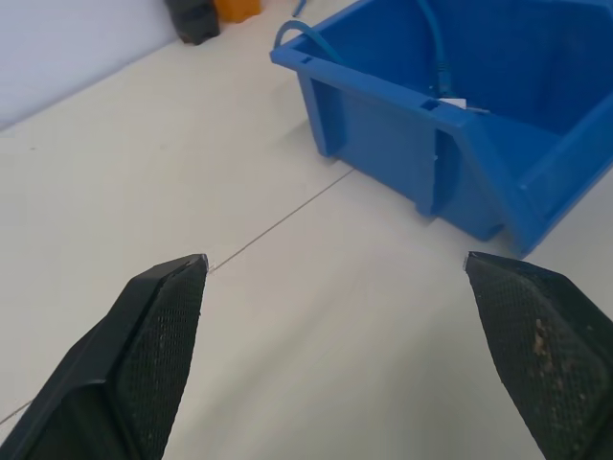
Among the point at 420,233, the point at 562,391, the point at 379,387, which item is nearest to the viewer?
the point at 562,391

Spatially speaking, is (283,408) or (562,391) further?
(283,408)

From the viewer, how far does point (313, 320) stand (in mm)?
208

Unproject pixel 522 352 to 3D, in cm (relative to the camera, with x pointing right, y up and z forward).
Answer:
(4.3, -2.4, 7.4)

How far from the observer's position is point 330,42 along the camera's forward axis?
0.903 ft

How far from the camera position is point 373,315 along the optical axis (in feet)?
0.657

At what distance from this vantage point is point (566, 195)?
189 mm

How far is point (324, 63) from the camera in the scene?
0.769ft

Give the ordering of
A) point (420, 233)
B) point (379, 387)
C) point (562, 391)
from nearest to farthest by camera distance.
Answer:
1. point (562, 391)
2. point (379, 387)
3. point (420, 233)

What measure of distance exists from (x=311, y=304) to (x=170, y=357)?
0.145 metres

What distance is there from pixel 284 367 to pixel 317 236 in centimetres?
9.0

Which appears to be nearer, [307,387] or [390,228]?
[307,387]

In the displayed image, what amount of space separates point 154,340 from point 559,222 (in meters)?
0.223

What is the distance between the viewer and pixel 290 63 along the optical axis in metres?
0.250

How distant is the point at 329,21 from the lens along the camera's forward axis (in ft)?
0.898

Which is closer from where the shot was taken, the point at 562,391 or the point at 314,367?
the point at 562,391

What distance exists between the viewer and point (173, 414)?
75 mm

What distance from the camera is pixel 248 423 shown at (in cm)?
17.6

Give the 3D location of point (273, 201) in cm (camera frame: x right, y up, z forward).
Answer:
(-2.5, 2.2, 28.5)

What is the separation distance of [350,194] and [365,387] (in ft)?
0.452

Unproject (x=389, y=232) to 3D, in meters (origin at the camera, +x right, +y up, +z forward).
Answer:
(0.052, -0.001, 0.239)

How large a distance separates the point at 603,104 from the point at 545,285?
183 mm
